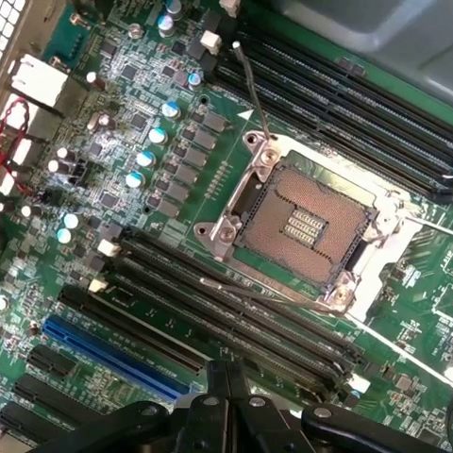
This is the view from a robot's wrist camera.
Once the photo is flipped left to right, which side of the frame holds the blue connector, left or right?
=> right
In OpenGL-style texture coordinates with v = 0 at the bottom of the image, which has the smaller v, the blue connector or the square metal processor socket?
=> the blue connector
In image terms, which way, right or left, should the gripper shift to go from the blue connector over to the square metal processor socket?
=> right
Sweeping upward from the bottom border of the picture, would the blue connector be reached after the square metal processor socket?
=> no
